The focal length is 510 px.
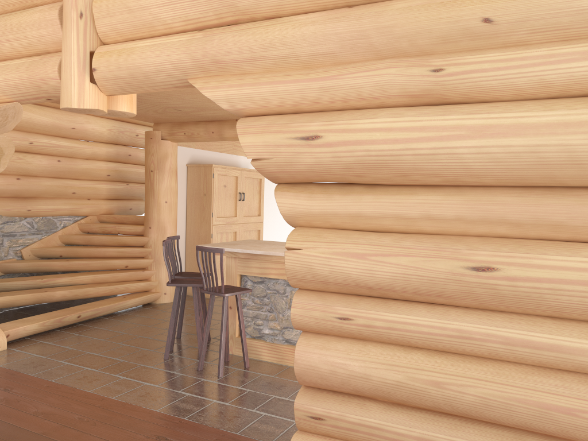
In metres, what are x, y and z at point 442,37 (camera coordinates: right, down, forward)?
(0.92, -1.14, 3.16)

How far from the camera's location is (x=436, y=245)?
3.21 meters

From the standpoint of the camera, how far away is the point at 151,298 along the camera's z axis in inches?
330

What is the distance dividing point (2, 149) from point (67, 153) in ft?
8.98

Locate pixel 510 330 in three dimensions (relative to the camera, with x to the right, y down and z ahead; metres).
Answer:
(1.27, 0.65, 3.00)

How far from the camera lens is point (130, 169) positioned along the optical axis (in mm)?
9675

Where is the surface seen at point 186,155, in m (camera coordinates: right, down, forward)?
(-1.97, -1.18, 9.32)

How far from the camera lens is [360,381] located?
3406mm

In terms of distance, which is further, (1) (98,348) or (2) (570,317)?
(1) (98,348)

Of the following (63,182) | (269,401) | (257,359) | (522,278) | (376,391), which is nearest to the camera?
(522,278)

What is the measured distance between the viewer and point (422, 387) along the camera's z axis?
3196mm

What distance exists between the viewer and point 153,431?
13.0 ft

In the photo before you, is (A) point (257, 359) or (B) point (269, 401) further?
(A) point (257, 359)

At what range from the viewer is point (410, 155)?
319 cm

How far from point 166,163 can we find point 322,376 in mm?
5937

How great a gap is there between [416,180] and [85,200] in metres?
7.10

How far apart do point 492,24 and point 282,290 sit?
3.53 meters

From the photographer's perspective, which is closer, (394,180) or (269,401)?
(394,180)

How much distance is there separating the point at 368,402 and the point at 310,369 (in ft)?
1.47

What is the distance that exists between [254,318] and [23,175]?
15.1 ft

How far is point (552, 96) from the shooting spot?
299 cm

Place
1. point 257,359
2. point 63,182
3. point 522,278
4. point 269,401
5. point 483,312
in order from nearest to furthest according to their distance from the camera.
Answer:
point 522,278 < point 483,312 < point 269,401 < point 257,359 < point 63,182

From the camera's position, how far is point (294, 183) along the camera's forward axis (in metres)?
3.84
